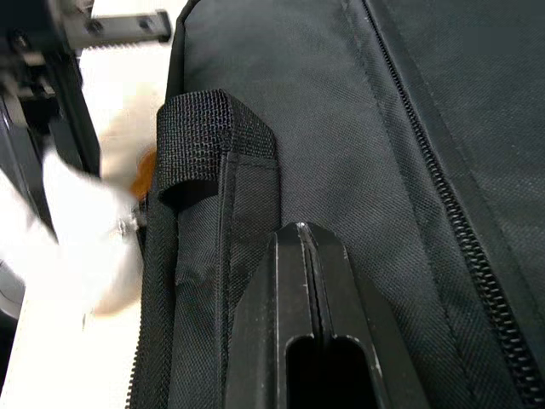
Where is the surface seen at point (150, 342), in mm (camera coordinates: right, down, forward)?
(-34, 39, 93)

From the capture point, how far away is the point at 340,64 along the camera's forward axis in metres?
0.135

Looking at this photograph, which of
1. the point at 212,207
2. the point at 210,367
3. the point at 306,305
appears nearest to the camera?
the point at 306,305

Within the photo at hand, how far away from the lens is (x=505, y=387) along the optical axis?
6.8 cm

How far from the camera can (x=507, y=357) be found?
71mm

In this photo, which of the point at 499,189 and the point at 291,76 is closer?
the point at 499,189

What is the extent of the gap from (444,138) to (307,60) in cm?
7.3

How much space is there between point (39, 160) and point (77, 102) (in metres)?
0.027

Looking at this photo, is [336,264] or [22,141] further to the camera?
[22,141]

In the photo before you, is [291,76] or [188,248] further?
[291,76]

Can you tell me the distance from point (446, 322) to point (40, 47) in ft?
0.526

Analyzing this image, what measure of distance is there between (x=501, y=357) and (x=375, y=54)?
4.16 inches

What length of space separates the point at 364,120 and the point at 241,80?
0.067 meters

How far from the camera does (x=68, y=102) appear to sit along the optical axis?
0.130 m

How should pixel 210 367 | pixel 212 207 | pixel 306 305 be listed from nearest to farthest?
pixel 306 305 < pixel 210 367 < pixel 212 207

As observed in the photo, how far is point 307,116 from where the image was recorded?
12.4 cm

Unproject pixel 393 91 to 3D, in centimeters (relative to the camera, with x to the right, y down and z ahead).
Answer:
(4.1, -3.8, 11.5)

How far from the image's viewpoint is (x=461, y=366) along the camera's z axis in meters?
0.073

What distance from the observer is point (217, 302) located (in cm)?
8.7

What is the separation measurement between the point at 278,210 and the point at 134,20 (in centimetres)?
11.3

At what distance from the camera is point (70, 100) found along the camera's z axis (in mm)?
131

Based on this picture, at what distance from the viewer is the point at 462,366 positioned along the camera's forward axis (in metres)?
0.073

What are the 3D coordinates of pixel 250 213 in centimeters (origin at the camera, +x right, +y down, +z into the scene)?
(-0.7, 0.3, 10.5)
